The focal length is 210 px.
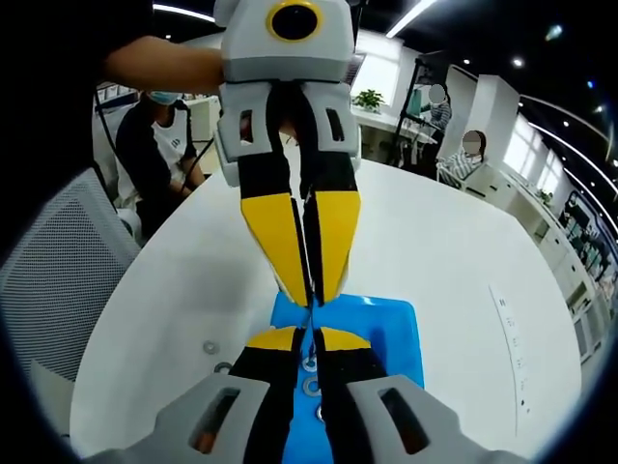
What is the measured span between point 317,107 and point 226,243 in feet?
0.700

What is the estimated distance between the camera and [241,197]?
7.9 cm

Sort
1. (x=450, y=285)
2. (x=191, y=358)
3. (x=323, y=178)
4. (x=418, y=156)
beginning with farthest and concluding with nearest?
(x=418, y=156)
(x=450, y=285)
(x=191, y=358)
(x=323, y=178)

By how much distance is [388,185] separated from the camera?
1.564 feet

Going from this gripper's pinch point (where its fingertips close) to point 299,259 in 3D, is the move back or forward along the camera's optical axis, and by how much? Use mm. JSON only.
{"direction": "back", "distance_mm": 47}

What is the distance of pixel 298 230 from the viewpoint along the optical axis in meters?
0.081

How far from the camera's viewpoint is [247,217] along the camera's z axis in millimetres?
77

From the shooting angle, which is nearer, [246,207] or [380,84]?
[246,207]

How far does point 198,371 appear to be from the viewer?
0.135 metres

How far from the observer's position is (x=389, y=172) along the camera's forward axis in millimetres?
550

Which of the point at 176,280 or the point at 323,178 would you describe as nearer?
the point at 323,178

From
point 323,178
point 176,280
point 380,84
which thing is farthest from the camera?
point 380,84

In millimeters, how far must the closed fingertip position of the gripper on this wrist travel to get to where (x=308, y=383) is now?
68

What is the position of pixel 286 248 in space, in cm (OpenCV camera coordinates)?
(-0.9, 0.5, 7.8)

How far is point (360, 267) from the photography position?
0.859ft

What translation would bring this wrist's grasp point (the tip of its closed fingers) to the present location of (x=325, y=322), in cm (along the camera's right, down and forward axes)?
(1.1, 2.1, 5.9)

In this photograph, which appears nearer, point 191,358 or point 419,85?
point 191,358

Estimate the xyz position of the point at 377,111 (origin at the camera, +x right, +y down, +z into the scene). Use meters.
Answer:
(0.942, -1.763, 2.387)

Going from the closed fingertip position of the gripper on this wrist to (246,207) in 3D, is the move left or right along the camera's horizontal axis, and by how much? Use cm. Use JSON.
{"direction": "left", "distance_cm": 2.9}

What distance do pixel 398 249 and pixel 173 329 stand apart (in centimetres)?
31.9

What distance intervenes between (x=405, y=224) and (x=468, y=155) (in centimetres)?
175.2

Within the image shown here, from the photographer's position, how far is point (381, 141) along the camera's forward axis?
2.258 metres

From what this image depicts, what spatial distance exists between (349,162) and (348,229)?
1.32 inches

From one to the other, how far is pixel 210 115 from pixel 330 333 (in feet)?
10.964

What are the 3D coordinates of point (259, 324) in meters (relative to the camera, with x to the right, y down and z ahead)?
(-0.051, 0.087, 0.185)

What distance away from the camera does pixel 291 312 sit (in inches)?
6.46

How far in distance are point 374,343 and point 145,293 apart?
0.264m
